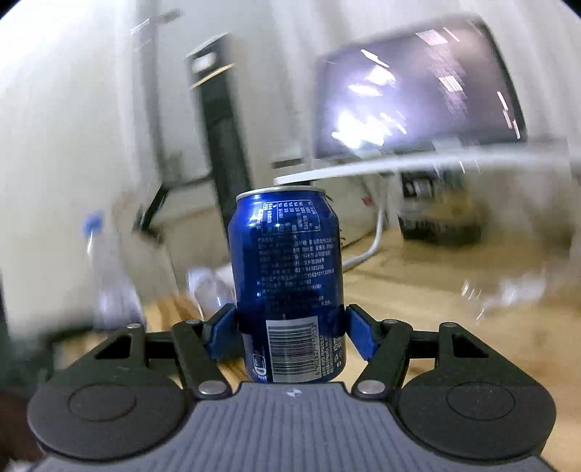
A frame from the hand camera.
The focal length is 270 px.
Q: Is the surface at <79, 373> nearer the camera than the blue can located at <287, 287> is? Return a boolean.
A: true
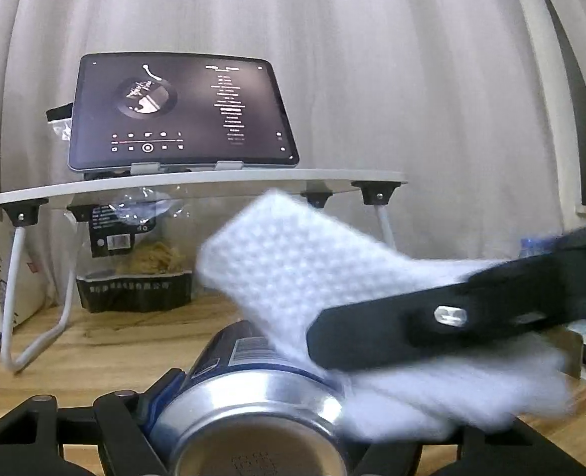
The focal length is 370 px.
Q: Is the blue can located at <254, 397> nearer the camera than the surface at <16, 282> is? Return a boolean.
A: true
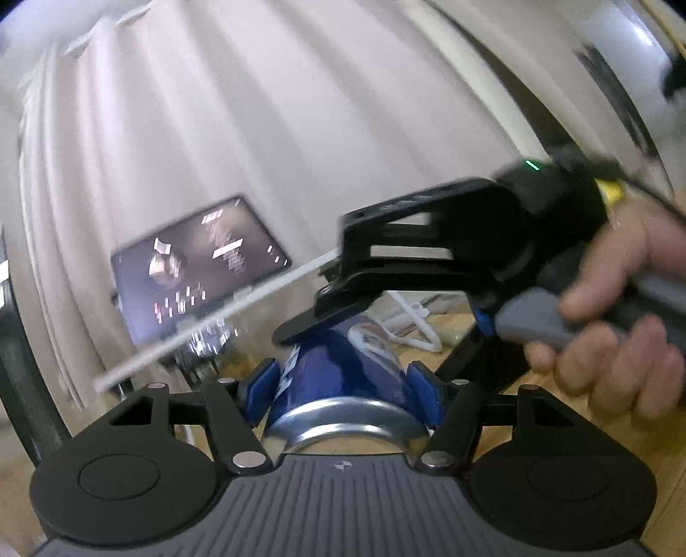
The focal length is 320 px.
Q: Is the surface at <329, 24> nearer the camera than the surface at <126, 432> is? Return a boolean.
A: false
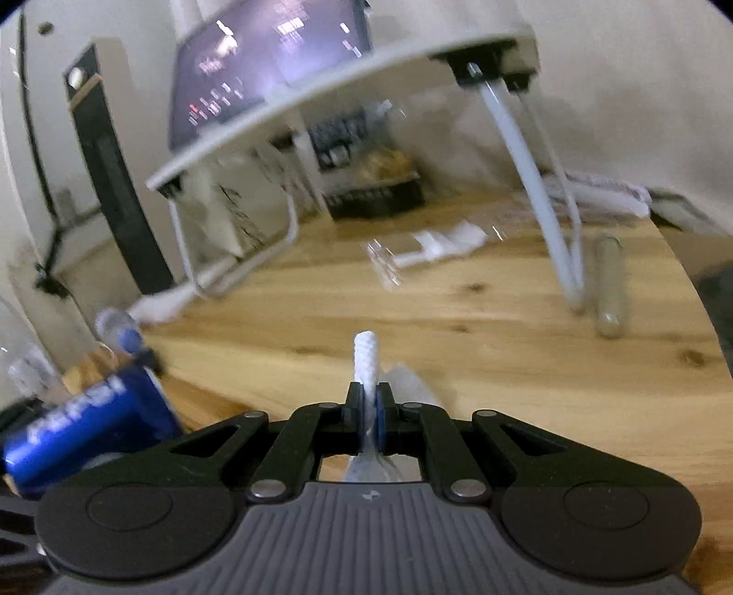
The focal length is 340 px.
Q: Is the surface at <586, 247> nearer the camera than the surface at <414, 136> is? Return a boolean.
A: true
